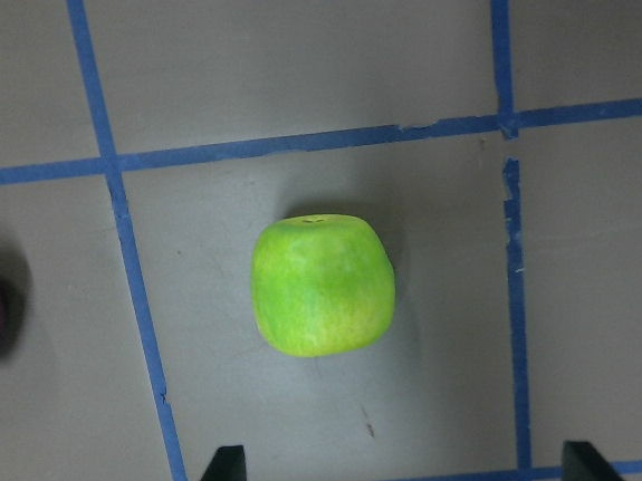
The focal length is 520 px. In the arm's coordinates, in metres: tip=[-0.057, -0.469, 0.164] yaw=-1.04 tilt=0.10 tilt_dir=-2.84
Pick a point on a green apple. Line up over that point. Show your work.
Green apple: pixel (321, 268)
Going straight down, the gripper lands at: (390, 333)
Offset right in the picture ≈ -0.034 m
Offset up in the picture ≈ 0.039 m
Picture right, in the arm's axes = (cos(yaw), sin(yaw)) = (cos(-1.04), sin(-1.04)) = (0.506, -0.862)
Picture up, in the arm's axes = (-sin(yaw), cos(yaw)) = (0.862, 0.506)
Move = offset right × picture right + offset up × picture up = -0.034 × (0.506, -0.862) + 0.039 × (0.862, 0.506) = (0.016, 0.049) m
Goal = tip + move = (-0.057, -0.469) + (0.016, 0.049) = (-0.041, -0.420) m
Distance to move = √(0.016² + 0.049²) = 0.052 m
Already lined up (within 0.02 m)? 0.052 ≥ 0.02, so no
